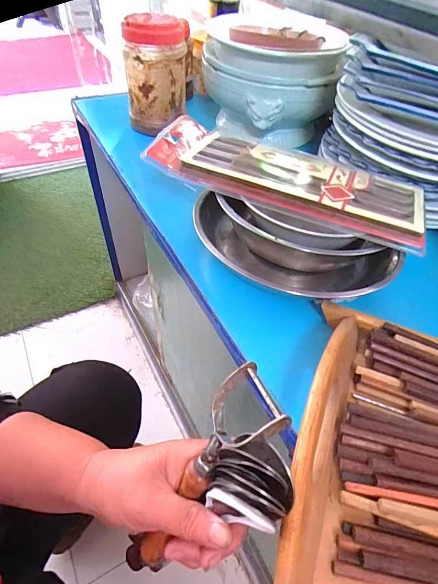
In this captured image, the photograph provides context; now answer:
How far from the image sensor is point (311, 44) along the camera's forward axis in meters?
0.509

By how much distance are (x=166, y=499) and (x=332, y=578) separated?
111mm

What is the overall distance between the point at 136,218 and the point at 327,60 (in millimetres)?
560

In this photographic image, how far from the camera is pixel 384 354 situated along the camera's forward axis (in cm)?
29.4

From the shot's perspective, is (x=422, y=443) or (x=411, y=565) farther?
(x=422, y=443)

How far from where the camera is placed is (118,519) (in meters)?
0.227

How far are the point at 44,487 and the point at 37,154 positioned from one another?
1.979 metres

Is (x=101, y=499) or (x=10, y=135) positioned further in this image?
(x=10, y=135)

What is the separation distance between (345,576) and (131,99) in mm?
656

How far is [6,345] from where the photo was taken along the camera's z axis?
1.051 meters

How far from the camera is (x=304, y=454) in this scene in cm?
22.1

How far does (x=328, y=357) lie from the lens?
0.273 metres

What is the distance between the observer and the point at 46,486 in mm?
259

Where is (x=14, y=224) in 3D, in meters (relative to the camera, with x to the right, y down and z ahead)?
(-0.846, -0.279, 1.438)

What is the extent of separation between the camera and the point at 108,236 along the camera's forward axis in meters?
1.003

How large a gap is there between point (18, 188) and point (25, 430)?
5.324 feet

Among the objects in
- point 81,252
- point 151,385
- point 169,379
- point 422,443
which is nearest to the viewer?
point 422,443

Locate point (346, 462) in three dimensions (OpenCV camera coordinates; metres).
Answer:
(0.089, 0.119, 0.243)

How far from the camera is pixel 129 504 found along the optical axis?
223 mm

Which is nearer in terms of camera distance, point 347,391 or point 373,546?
point 373,546

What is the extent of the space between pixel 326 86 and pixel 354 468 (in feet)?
1.629

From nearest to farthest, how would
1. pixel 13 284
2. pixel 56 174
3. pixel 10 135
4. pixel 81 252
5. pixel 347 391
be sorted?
pixel 347 391 < pixel 13 284 < pixel 81 252 < pixel 56 174 < pixel 10 135

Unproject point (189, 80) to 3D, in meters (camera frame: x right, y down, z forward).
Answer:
(-0.062, -0.450, 0.739)
